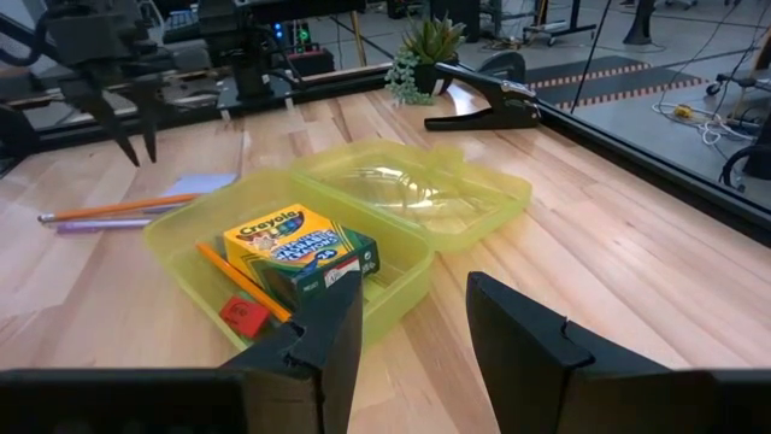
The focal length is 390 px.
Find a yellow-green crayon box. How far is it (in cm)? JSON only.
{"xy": [290, 247], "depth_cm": 28.5}
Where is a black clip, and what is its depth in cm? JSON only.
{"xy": [512, 112], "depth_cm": 48.4}
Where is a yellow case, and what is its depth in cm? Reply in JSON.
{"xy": [424, 200], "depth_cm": 38.4}
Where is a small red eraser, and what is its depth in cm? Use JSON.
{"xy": [245, 314], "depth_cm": 26.2}
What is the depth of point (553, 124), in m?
0.482
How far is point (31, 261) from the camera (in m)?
0.362
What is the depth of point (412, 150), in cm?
44.4
